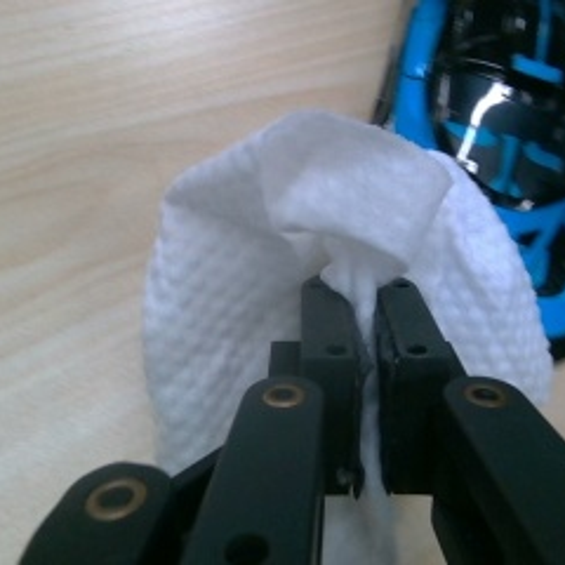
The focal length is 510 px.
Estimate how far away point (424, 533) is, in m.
0.099
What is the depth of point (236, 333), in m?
0.090
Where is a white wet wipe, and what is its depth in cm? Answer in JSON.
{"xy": [255, 271], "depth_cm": 8.8}
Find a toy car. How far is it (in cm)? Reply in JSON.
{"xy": [526, 130], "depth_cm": 11.9}
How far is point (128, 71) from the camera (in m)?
0.141
